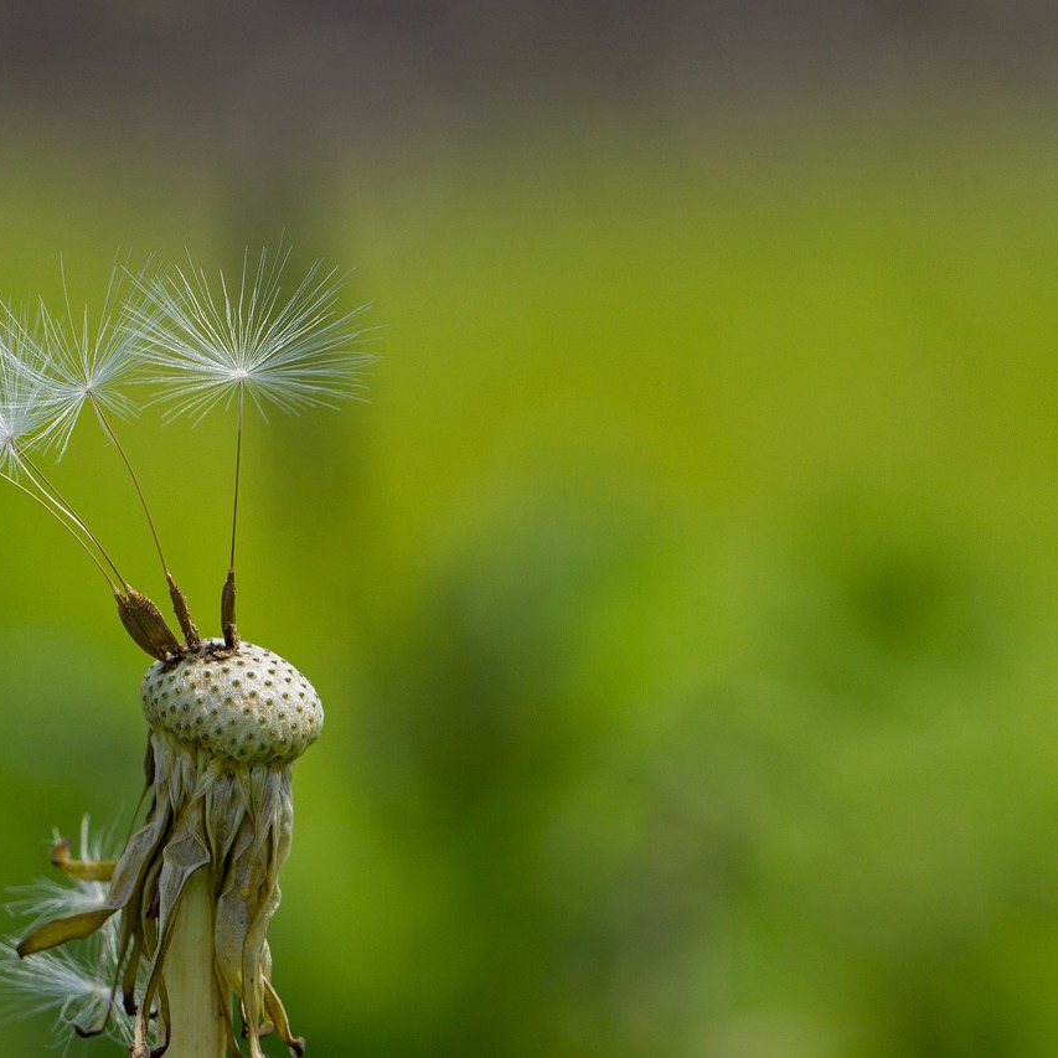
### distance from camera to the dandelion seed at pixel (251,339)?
Depth: 9.6 centimeters.

